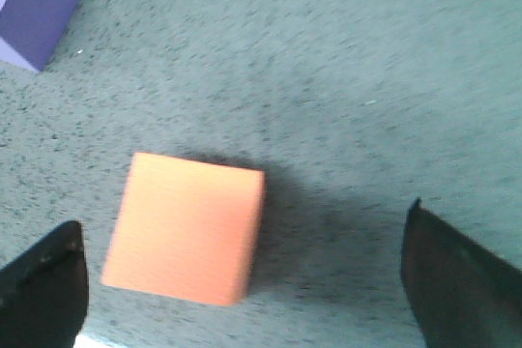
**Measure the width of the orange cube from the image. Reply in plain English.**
About 0.061 m, judging by the image.

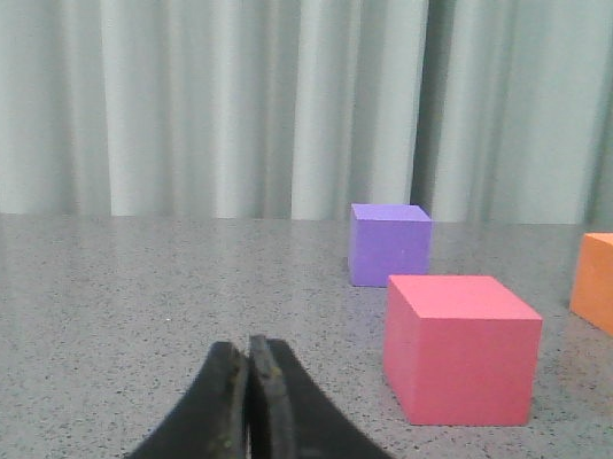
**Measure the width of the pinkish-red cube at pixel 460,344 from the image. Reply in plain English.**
About 0.081 m, judging by the image.

